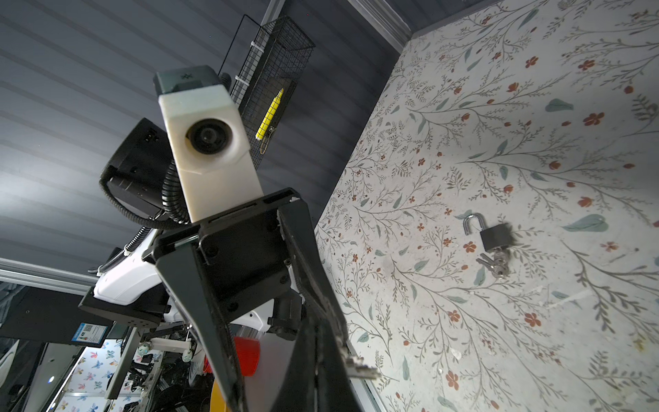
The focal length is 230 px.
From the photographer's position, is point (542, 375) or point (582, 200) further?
point (582, 200)

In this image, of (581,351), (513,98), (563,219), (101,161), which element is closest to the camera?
(581,351)

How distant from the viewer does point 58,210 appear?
573 millimetres

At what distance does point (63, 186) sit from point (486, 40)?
3.258 ft

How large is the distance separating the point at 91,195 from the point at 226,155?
69.9 cm

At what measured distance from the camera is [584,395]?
0.215m

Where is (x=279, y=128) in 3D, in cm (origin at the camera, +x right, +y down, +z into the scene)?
(-11.7, -20.6, 70.2)

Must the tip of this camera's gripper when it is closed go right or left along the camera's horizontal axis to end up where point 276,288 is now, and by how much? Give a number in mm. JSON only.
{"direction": "left", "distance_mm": 30}

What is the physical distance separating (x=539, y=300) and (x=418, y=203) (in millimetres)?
223

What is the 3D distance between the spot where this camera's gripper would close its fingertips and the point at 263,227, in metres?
0.078

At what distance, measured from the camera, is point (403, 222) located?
0.469 m

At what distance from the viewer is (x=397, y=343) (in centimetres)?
38.6

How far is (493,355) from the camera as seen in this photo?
0.279m

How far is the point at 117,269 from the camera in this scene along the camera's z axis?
1.024ft

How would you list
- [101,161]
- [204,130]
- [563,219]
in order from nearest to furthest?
[204,130] → [563,219] → [101,161]

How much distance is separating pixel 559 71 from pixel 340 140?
525 millimetres

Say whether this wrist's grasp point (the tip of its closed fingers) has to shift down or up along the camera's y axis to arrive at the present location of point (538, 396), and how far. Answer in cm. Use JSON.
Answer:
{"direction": "down", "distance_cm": 13.8}

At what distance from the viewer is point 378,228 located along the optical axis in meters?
0.521

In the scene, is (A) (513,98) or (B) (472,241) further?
(A) (513,98)

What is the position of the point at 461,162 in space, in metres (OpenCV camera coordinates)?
(0.253, -0.063, 0.406)

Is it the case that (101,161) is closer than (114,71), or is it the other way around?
(114,71)

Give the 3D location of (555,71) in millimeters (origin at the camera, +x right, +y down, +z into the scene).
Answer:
(343, -175, 333)

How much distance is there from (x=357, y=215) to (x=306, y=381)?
55.2 cm

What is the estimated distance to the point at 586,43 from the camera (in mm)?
313

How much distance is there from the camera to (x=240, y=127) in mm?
121

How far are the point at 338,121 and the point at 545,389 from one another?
27.25 inches

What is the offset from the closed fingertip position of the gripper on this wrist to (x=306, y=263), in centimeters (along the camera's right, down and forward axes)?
(-0.5, -1.8, 3.3)
